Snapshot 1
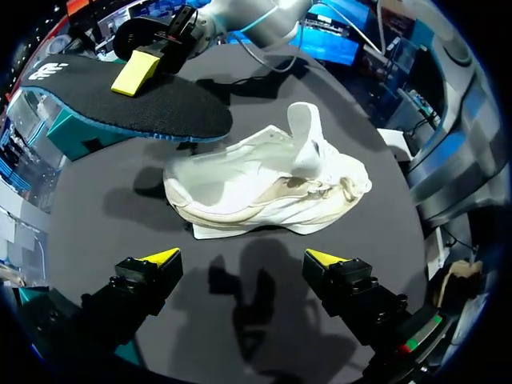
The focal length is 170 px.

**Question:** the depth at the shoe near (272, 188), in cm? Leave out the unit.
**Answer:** 15.0

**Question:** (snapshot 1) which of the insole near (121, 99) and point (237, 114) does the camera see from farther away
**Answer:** point (237, 114)

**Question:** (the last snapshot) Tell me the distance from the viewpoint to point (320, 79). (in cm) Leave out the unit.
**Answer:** 44.3

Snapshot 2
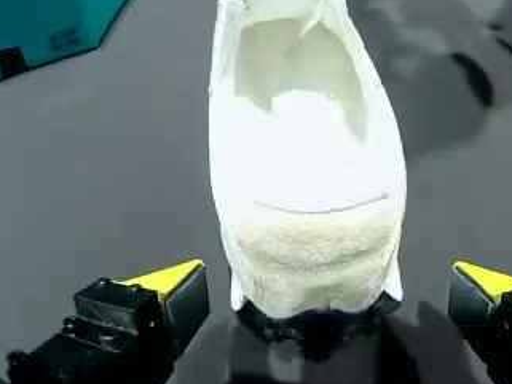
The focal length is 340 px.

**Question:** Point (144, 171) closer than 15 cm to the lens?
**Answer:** no

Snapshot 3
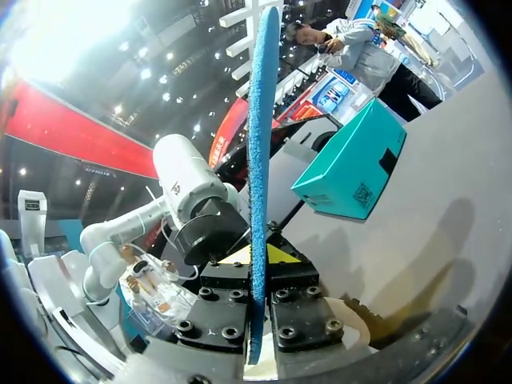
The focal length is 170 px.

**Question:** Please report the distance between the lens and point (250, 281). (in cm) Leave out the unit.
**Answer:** 7.5

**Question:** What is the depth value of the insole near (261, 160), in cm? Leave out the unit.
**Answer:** 6.6

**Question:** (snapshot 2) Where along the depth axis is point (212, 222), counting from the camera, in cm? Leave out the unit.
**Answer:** 21.9

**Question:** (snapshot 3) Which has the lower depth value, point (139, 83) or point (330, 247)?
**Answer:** point (330, 247)

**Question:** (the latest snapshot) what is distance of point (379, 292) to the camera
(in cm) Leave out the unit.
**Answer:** 14.7

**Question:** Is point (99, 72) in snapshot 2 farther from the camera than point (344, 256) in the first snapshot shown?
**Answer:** yes

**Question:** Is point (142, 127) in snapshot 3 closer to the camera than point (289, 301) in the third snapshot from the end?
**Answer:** no

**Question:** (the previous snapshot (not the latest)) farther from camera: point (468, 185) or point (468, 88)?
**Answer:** point (468, 88)

